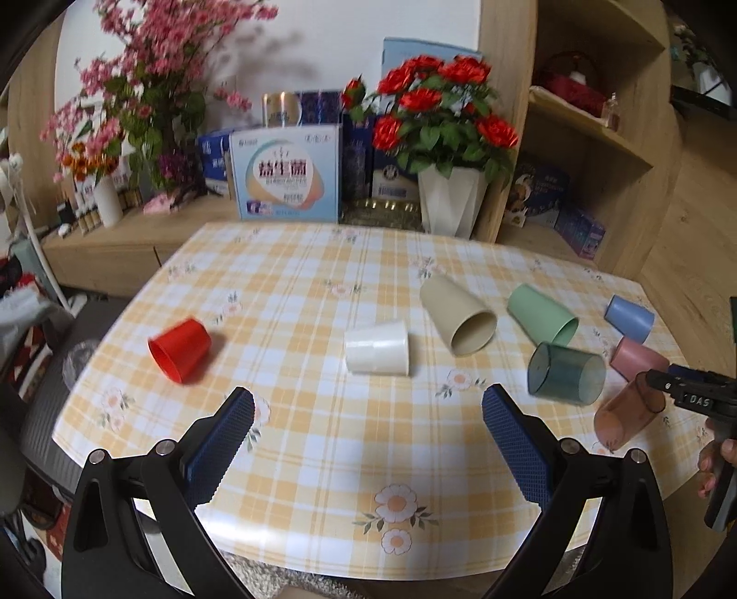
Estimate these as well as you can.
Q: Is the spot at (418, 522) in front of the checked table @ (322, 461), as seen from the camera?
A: yes
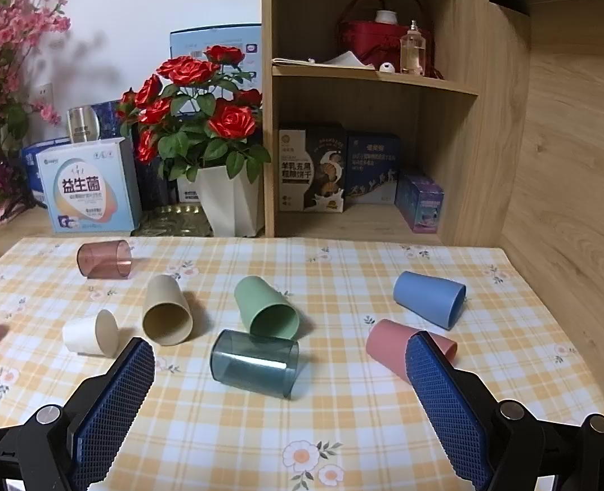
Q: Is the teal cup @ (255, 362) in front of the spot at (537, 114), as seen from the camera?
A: yes
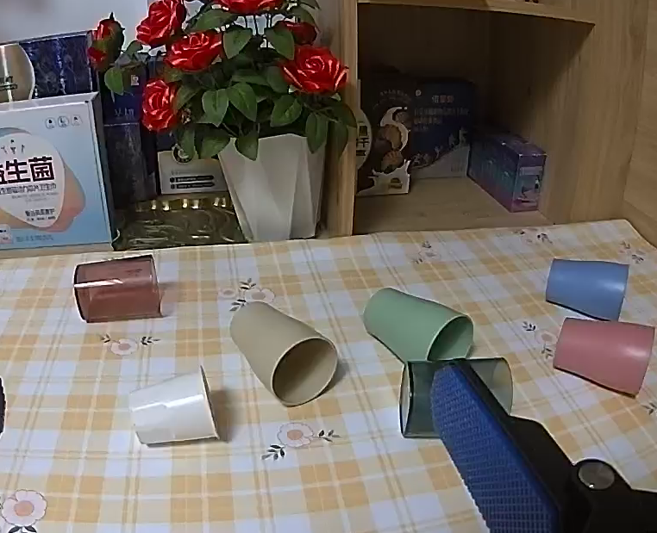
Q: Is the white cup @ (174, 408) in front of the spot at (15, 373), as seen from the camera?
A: yes
